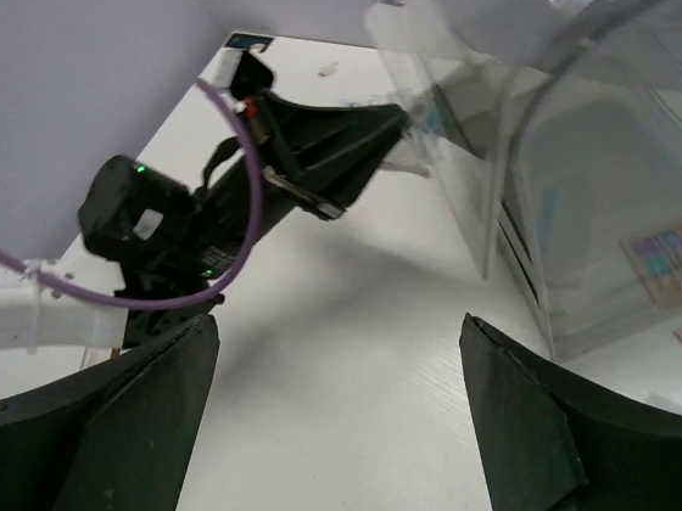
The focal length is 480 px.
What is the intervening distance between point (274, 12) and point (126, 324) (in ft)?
1.908

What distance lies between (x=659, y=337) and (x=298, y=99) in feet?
1.784

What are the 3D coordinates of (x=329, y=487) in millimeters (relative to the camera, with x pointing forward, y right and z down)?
(425, -11, 211)

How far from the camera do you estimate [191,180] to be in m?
0.721

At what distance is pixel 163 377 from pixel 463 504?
34.5cm

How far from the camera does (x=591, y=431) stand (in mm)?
66

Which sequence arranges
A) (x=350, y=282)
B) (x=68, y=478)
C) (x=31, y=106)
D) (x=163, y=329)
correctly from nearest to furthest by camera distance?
(x=68, y=478), (x=163, y=329), (x=350, y=282), (x=31, y=106)

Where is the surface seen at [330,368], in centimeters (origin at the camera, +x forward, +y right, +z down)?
(48.1, -1.0, 11.4)

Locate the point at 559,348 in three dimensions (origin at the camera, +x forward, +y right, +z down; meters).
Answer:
(0.379, 0.179, 0.076)

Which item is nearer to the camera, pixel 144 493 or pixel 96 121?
pixel 144 493

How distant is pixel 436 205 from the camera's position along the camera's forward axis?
519mm

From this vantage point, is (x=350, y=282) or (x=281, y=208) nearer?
(x=281, y=208)

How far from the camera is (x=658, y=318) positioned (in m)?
0.371

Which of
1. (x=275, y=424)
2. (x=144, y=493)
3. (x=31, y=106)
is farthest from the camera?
(x=31, y=106)

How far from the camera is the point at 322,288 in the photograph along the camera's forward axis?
532mm

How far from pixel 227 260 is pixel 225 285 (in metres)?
0.020

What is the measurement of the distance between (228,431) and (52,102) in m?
0.569

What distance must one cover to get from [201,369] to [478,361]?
7.8 cm

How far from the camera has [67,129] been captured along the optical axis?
758 mm

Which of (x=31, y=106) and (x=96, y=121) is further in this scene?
(x=96, y=121)

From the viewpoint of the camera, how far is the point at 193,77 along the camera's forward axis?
881 millimetres

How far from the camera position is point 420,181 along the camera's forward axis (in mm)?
543

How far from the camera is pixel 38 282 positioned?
343 millimetres
